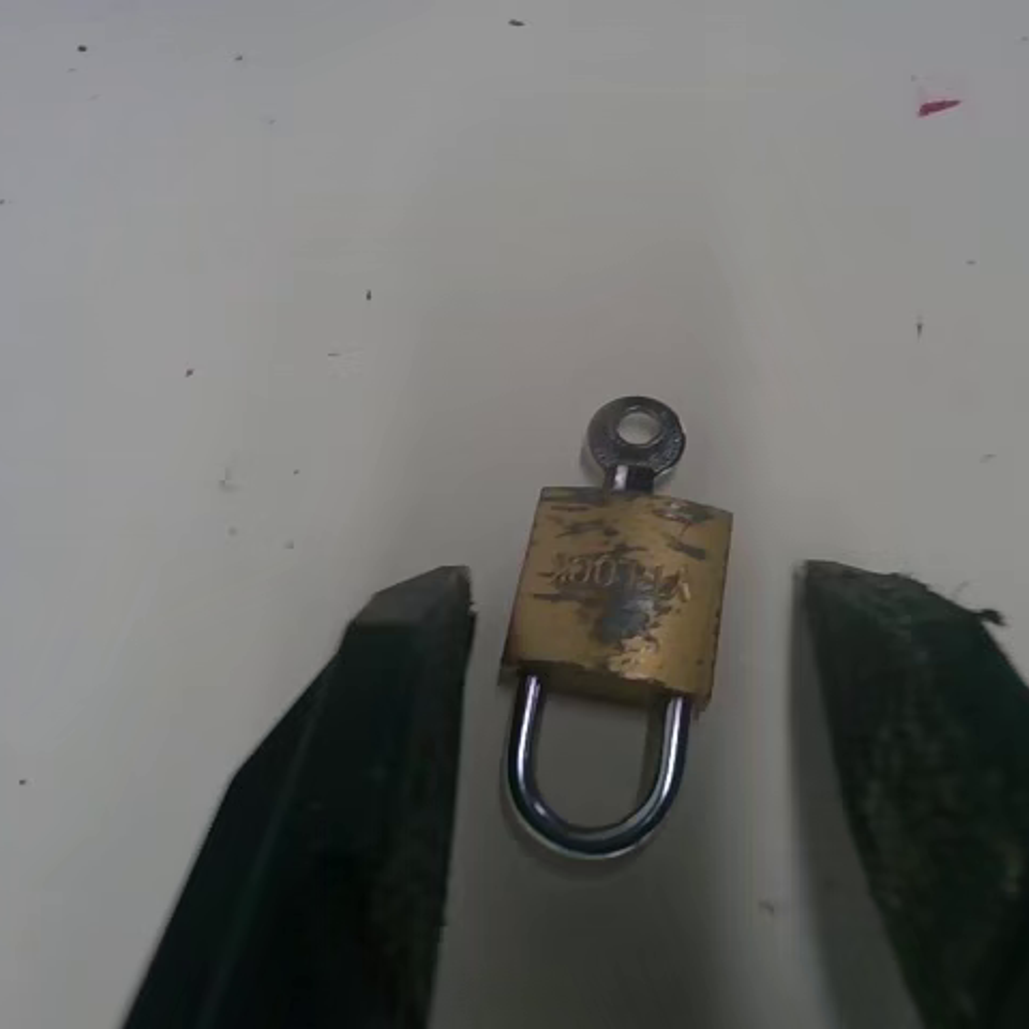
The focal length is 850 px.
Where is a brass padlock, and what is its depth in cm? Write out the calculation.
Location: (622, 573)
Opposite edges: (568, 855), (663, 406)
Span in pixels = sqrt((663 - 568)^2 + (855 - 406)^2) = 459 px
Real span: about 5.5 cm
Distance from the camera = focal length * real span / span in pixels = 850 * 5.5 / 459 = 10.2 cm
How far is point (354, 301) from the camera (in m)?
0.128
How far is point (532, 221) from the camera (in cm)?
13.1
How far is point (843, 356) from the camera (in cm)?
11.6
